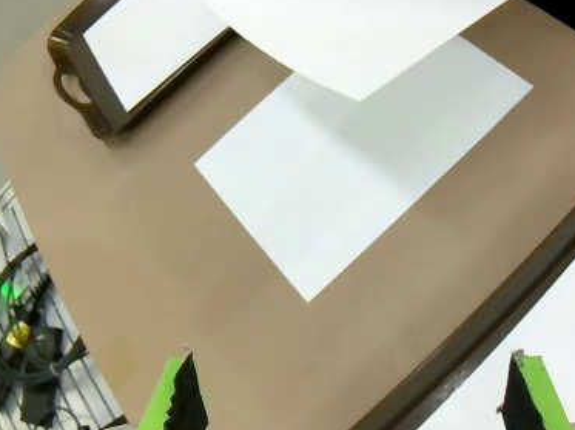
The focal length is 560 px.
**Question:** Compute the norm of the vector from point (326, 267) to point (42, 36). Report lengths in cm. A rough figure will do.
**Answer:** roughly 65 cm

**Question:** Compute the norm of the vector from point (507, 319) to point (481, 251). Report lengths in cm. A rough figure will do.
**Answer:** roughly 6 cm

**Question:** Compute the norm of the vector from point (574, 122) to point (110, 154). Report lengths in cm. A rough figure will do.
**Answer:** roughly 52 cm

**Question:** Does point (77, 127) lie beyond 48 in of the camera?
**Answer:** Nope.

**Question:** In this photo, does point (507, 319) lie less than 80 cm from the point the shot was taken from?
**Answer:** Yep.

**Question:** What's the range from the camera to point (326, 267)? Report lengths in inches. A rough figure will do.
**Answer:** Depth: 20 in.

